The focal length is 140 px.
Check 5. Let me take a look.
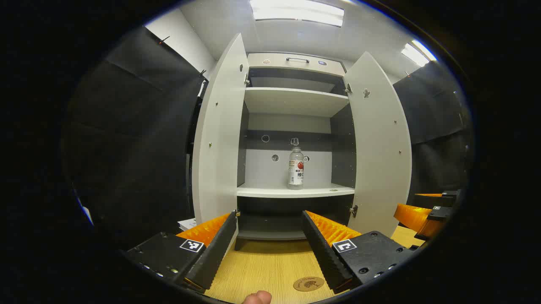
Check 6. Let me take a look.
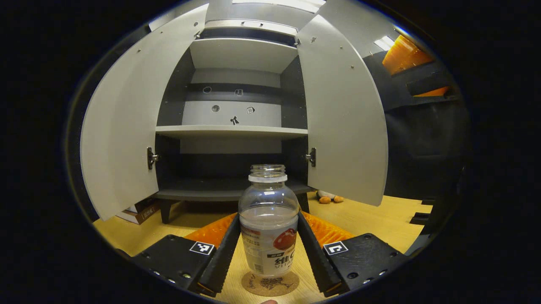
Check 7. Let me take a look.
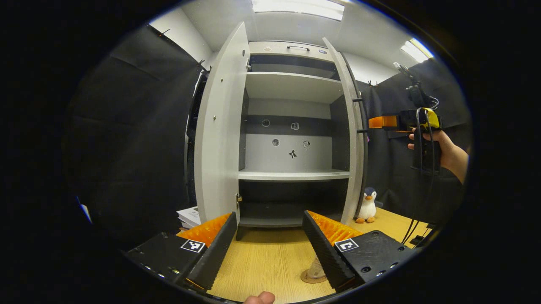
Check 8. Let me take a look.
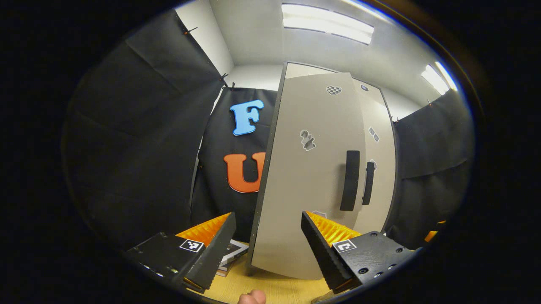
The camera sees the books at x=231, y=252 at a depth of 16.8in.
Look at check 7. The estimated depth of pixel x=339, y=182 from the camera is 23.1in.
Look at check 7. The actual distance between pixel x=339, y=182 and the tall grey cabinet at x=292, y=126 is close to 16.1in.
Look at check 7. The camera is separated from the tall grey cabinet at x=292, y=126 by 27.3in.
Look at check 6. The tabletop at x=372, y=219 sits 12.3in from the camera.
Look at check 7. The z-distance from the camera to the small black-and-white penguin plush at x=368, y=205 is 20.7in.
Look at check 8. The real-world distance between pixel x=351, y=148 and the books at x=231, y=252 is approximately 25.4in.
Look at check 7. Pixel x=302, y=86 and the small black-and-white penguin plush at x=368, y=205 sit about 30.0in from each other.
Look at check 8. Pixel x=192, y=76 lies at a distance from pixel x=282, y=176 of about 35.2in.
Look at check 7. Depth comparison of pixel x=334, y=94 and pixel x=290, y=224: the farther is pixel x=334, y=94.
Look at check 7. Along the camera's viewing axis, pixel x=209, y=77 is 7.1in out.
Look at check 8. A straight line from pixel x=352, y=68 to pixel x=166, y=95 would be 101.7in long.
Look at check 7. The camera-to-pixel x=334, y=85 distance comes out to 18.8in.
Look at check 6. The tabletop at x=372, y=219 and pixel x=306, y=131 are 16.7in apart.
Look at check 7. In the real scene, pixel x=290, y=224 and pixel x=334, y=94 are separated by 27.2in, point to point.
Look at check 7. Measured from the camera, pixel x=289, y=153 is 27.6in away.
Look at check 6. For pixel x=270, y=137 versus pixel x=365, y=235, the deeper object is pixel x=270, y=137.
